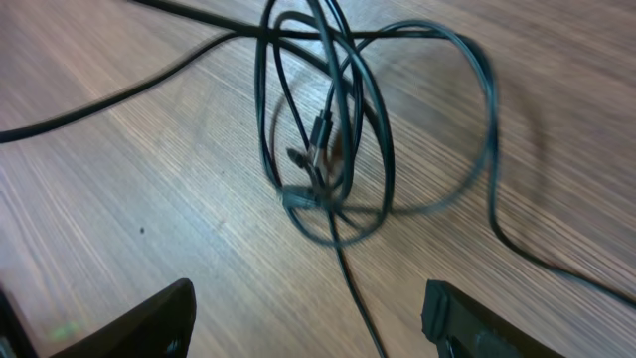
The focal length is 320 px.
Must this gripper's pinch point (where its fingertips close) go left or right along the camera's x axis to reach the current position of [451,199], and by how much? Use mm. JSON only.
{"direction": "right", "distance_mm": 78}

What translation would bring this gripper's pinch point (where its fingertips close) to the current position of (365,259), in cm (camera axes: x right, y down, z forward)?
(3.3, 1.7, 11.2)

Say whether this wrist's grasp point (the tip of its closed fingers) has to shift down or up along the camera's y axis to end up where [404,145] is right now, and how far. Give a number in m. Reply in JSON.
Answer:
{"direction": "up", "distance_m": 0.054}

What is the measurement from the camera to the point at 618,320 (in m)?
0.15

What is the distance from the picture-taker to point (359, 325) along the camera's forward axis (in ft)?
0.69

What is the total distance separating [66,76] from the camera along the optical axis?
36.6cm

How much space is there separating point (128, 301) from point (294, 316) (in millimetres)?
200

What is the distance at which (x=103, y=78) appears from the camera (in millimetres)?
333

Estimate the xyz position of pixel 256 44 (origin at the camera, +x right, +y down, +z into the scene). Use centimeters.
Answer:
(-4.3, -10.0, 24.1)

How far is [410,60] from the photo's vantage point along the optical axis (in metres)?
0.19

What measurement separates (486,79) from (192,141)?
22.4 cm

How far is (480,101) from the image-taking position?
0.569 feet

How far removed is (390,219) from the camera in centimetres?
19.8

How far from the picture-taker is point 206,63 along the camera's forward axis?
26.5 centimetres

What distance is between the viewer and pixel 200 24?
267mm

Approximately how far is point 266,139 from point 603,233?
201mm

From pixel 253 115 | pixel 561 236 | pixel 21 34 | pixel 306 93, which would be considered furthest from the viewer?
pixel 21 34

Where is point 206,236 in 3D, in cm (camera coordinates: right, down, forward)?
(-9.2, 4.9, 27.2)

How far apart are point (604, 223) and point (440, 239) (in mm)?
74

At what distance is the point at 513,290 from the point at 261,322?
0.17 meters

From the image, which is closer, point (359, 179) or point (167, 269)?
point (359, 179)

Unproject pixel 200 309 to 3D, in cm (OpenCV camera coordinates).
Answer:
(-9.9, 11.4, 27.8)

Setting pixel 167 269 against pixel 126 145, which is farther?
pixel 126 145

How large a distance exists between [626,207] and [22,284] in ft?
2.07

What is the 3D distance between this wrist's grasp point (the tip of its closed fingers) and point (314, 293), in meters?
0.14

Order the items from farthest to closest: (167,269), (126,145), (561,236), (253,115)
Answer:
(126,145)
(167,269)
(253,115)
(561,236)
